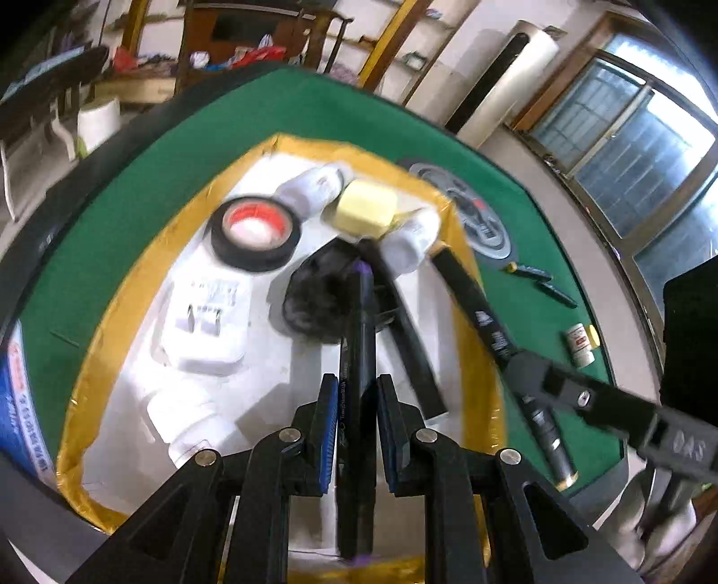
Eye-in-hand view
Q: what is distance of the point at (370, 470) to the camera
Use cm. Reply in plain English.
A: The point at (370, 470) has a depth from the camera of 8.9 centimetres.
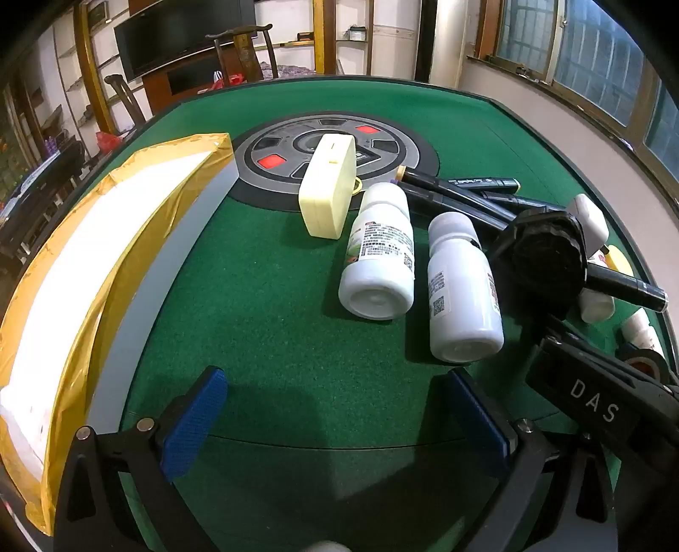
Q: what is distance of the point at (479, 410) to the camera
Use cm. Reply in plain English.
A: The point at (479, 410) has a depth from the camera of 7.7 centimetres.
